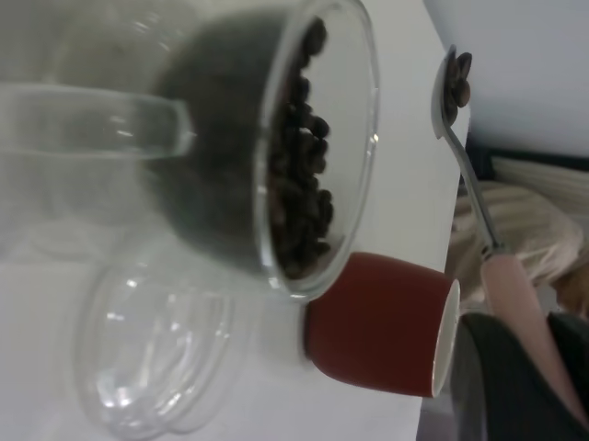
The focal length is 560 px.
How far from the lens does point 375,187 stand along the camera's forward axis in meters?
0.491

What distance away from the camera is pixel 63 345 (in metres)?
0.189

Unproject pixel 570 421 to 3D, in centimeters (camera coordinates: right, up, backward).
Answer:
(4.0, -2.9, -8.4)

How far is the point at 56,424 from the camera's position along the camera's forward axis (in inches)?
7.59

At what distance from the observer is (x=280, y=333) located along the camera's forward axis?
35.2cm

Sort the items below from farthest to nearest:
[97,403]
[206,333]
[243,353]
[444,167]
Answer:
[444,167], [243,353], [206,333], [97,403]

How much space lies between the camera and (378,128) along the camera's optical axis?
47.7 centimetres

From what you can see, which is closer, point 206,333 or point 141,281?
point 141,281

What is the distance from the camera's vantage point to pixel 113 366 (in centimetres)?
21.4

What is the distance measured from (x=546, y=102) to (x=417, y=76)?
393 mm

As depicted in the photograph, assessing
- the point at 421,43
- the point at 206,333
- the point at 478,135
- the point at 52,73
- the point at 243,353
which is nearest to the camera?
the point at 52,73

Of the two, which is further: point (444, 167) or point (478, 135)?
point (478, 135)

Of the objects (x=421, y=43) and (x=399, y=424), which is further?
(x=399, y=424)

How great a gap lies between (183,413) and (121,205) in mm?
114

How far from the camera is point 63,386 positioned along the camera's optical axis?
0.192m

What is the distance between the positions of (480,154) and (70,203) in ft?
3.531

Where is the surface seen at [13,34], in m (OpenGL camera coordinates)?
(-0.078, 0.052, -0.153)

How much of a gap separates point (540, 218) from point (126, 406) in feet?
3.788

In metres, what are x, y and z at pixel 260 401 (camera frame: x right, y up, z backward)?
(-0.024, -0.106, -0.342)

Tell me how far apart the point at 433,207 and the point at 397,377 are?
1.482ft

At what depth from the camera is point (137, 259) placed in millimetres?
215

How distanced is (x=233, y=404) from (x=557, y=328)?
0.227m

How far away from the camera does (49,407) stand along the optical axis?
0.618ft
